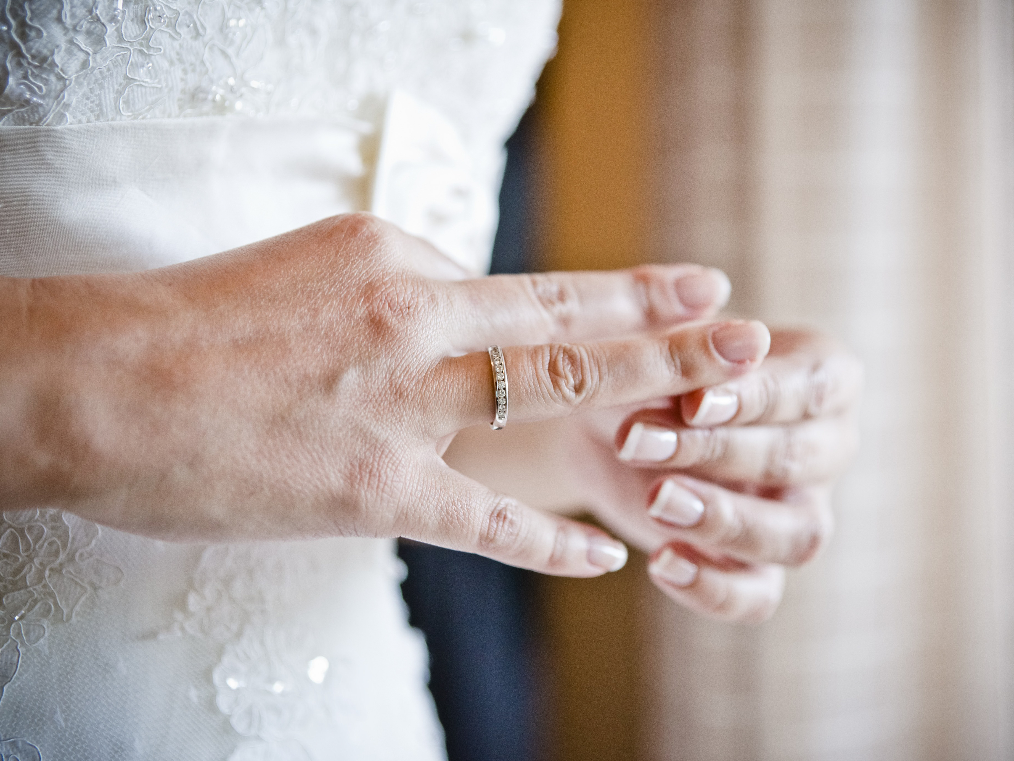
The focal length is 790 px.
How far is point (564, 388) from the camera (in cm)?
18.6
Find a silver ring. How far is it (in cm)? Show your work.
Position in the image: (499, 389)
Endpoints: (497, 346), (500, 429)
Span in pixels = sqrt((500 - 497)^2 + (429 - 346)^2) = 83 px
Physical span ≈ 1.9 cm
Distance = focal length * physical span / span in pixels = 790 * 1.9 / 83 = 18.1 cm
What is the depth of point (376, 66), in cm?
22.2
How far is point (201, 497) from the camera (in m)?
0.158
